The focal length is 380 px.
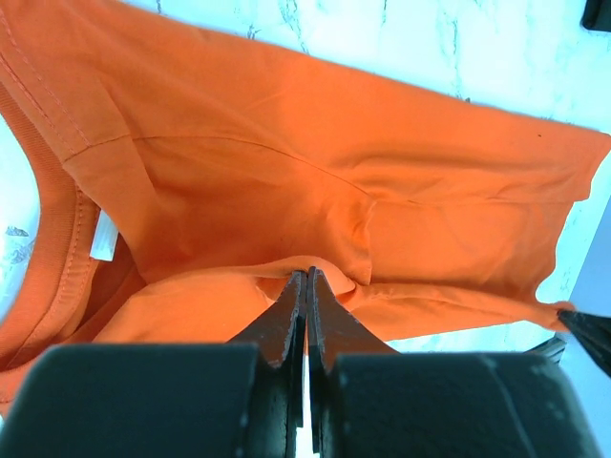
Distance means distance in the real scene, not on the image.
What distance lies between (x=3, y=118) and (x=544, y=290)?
2.170 feet

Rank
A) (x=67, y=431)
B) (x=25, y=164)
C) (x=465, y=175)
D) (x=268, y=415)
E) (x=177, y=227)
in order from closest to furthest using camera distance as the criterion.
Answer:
(x=67, y=431) → (x=268, y=415) → (x=25, y=164) → (x=177, y=227) → (x=465, y=175)

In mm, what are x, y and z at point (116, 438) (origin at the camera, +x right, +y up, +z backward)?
(-15, -16, -29)

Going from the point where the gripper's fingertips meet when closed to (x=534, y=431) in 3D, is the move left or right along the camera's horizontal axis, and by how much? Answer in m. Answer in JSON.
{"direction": "right", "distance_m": 0.019}

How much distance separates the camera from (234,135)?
0.221 metres

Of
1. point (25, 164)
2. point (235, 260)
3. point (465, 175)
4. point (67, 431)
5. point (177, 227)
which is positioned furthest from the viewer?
point (465, 175)

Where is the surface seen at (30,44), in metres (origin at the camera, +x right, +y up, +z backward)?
(-0.121, 0.081, -0.160)

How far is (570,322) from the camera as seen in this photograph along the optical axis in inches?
17.85

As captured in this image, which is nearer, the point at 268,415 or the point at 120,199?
the point at 268,415

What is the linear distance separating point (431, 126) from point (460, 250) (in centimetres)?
15.4

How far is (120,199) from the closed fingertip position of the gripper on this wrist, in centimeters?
10.7

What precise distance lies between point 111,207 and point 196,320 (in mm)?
89

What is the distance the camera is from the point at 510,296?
480 millimetres

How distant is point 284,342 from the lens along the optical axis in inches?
3.10

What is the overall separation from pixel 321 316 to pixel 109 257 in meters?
0.145

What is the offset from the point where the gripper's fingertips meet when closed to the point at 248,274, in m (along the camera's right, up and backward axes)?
(-0.034, -0.006, -0.064)

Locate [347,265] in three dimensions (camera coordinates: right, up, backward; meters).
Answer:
(0.029, -0.028, -0.296)

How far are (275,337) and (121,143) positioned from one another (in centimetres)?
14.6

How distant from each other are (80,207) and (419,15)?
0.255 meters

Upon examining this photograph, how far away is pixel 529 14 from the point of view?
0.330 meters

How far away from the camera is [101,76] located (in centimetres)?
17.8

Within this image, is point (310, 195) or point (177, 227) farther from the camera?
point (310, 195)

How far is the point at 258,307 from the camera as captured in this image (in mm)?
247

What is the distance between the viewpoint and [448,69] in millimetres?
301

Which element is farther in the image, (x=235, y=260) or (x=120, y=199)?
(x=235, y=260)

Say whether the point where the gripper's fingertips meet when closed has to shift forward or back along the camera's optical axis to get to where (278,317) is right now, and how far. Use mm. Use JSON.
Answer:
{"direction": "back", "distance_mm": 55}

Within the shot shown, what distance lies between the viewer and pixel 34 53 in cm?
16.2
